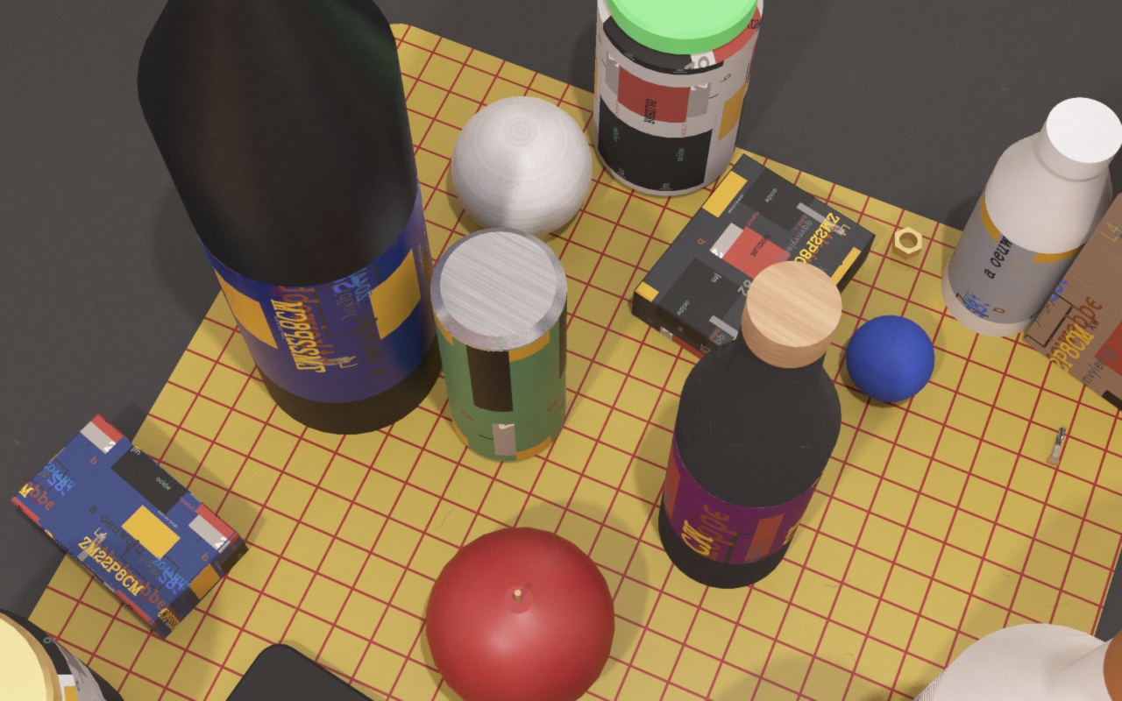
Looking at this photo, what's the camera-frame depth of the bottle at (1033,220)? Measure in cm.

65.3 centimeters

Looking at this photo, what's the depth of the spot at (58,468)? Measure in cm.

69.3 centimeters

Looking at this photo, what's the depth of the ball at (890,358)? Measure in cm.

70.2 centimeters

